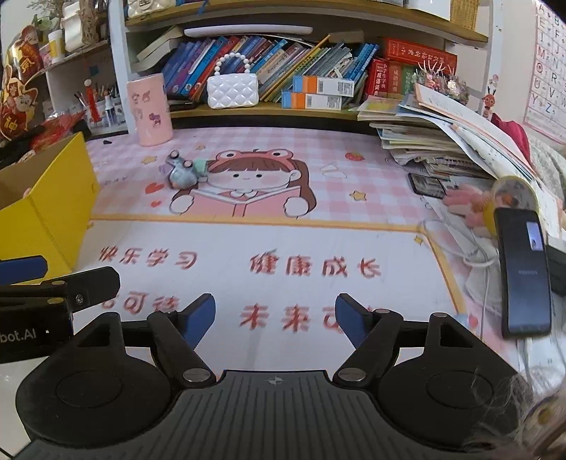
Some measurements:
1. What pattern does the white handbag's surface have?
The surface of the handbag has a quilted diamond pattern.
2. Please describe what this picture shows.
A black gripper reaches over a table with a patterned cover, surrounded by a yellow box, a handbag, a row of books, stacked papers and other household clutter.
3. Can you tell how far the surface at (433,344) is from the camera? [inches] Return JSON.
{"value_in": 2.5}
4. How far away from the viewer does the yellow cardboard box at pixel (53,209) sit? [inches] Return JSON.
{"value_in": 9.1}
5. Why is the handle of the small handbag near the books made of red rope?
It is made of white beads.
